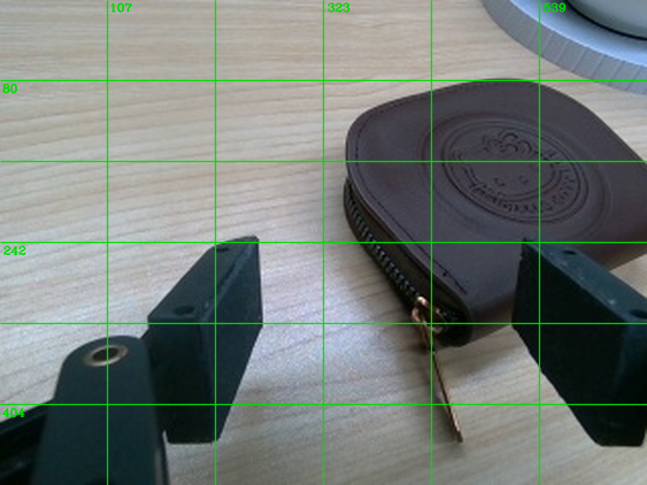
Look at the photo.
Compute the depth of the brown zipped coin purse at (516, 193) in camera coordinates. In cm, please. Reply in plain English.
That's 13.6 cm.
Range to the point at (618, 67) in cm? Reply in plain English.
It's roughly 23.0 cm from the lens.
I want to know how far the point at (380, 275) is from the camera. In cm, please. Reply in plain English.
Roughly 14.5 cm.
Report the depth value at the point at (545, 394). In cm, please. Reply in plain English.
The point at (545, 394) sits about 12.6 cm away.
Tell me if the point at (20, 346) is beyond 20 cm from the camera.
nope
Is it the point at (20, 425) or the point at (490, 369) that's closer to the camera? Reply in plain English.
The point at (20, 425) is closest.
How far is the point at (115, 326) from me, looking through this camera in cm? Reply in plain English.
The point at (115, 326) sits about 12.5 cm away.
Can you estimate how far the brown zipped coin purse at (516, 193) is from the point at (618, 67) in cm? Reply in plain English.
Looks like 15.9 cm.
